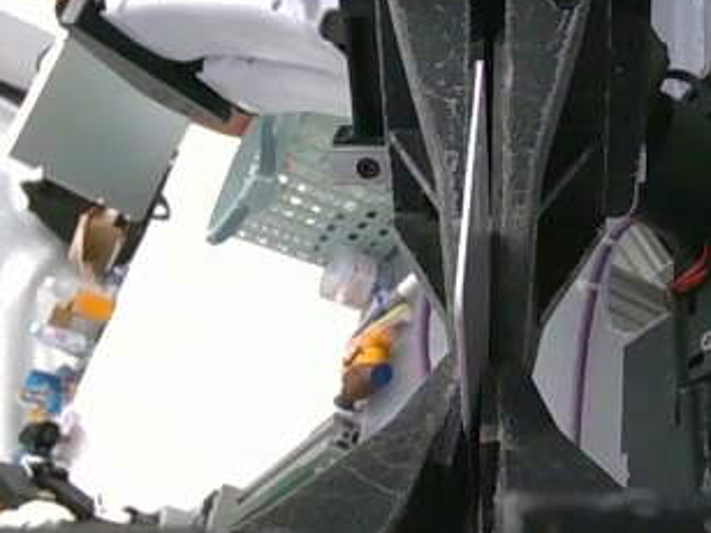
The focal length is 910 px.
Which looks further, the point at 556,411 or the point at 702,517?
the point at 556,411

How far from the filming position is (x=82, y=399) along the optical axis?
2675mm

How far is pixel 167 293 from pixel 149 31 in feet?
7.724

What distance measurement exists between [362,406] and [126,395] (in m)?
1.876

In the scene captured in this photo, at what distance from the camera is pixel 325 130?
80.5 cm

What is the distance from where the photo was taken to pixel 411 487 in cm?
8.9

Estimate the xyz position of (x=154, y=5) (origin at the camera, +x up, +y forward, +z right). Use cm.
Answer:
(11.9, 43.4, -9.0)

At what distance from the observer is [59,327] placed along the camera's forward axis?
2928mm

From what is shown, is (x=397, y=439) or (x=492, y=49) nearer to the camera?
(x=397, y=439)

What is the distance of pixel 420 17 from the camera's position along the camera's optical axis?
0.176 metres

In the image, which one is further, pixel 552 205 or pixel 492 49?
pixel 552 205

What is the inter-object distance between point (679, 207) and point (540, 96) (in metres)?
0.279

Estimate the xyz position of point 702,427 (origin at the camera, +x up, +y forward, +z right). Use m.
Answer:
(-0.074, 0.395, 0.157)

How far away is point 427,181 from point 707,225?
0.276 meters

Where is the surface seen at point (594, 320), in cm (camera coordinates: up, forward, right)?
(-3.2, 52.2, 13.9)

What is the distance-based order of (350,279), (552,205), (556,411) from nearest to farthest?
(552,205)
(556,411)
(350,279)

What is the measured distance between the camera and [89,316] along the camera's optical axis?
2.950 m

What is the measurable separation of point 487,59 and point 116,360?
8.525 ft

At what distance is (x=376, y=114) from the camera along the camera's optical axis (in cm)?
22.9

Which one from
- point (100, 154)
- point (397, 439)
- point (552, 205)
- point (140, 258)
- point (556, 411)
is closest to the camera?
point (397, 439)

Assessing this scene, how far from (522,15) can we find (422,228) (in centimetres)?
5.9

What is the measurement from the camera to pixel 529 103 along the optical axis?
167mm

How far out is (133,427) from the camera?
8.279ft
